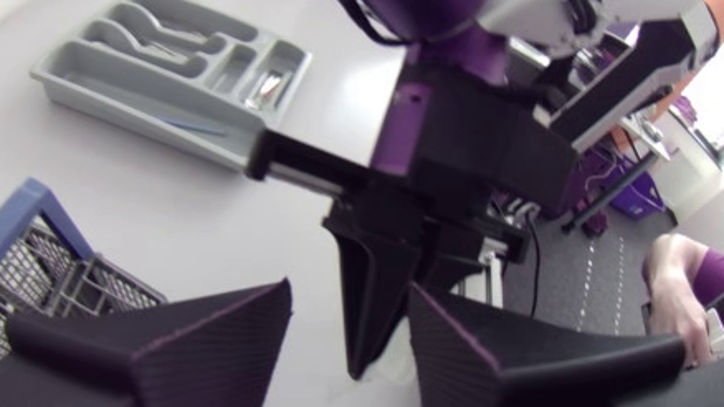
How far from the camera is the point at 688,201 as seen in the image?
255.1 centimetres

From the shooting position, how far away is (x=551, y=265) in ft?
5.513

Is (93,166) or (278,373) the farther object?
(93,166)

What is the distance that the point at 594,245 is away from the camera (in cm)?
193.5

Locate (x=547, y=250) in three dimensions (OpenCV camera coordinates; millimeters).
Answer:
(942, 245, 1731)

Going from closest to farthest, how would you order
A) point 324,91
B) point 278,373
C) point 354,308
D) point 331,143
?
point 354,308
point 278,373
point 331,143
point 324,91

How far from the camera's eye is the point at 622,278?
6.142ft

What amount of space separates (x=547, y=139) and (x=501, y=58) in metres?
0.077

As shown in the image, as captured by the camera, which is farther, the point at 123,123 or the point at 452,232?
the point at 123,123

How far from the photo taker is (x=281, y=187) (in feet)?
1.478

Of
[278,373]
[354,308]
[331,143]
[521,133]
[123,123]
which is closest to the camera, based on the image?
[521,133]

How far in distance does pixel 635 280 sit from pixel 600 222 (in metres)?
0.511

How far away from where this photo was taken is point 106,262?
0.209 metres

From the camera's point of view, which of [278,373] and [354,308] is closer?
[354,308]

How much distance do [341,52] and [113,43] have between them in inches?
16.64

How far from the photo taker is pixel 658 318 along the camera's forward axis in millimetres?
172

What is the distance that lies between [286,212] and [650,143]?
1.683 m

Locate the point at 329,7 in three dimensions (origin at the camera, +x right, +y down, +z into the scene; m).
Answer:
(-0.077, -0.456, 0.789)

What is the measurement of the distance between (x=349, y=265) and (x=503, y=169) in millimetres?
86

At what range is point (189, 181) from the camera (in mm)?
405

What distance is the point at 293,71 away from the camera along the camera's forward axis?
0.585 meters

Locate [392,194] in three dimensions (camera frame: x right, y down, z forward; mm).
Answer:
(13, -4, 159)

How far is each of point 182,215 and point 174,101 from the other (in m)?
0.172
